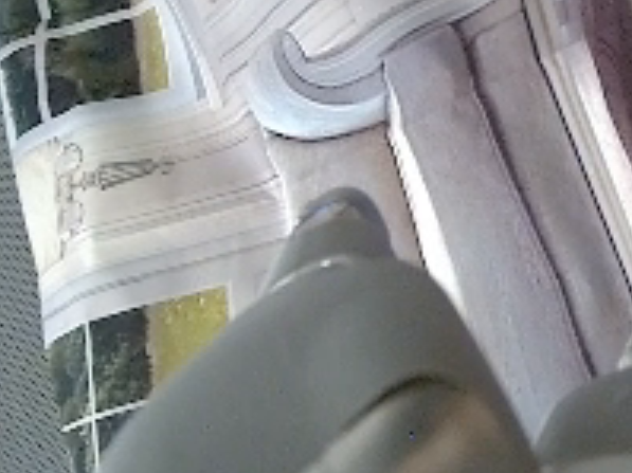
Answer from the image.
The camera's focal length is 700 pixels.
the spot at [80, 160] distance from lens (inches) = 30.8
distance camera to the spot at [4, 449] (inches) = 56.1
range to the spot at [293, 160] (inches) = 26.1
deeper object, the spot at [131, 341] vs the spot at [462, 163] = spot at [131, 341]
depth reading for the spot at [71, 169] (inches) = 31.0
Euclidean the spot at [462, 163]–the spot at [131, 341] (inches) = 14.2
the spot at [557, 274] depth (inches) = 18.3
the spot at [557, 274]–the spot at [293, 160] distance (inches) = 10.9
